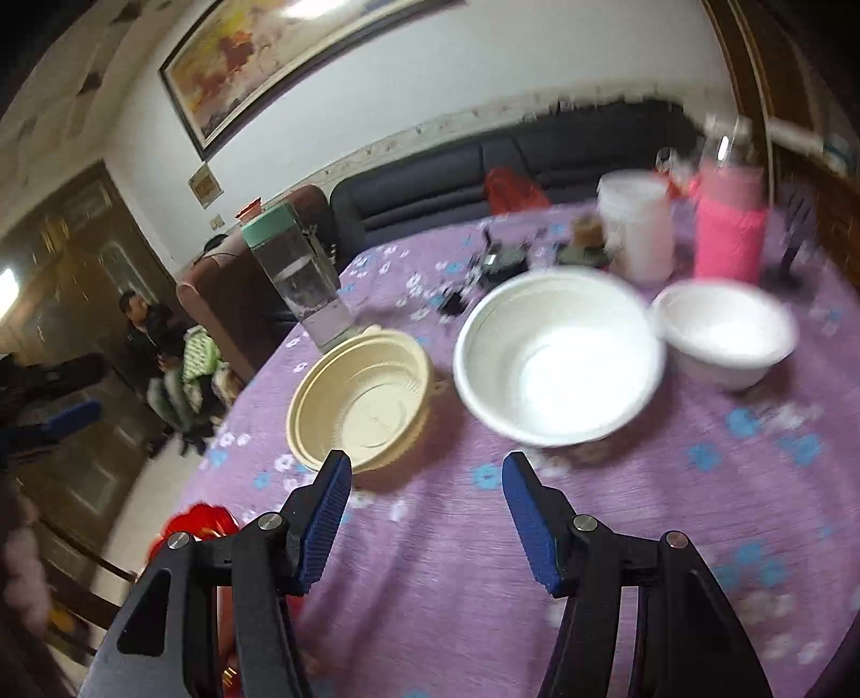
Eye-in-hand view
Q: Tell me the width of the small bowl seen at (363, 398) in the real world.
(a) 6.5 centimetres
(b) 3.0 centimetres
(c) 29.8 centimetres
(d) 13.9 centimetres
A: d
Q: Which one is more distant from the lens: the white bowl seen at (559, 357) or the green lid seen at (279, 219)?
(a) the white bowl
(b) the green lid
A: b
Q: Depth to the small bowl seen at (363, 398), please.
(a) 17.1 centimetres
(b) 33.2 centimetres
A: b
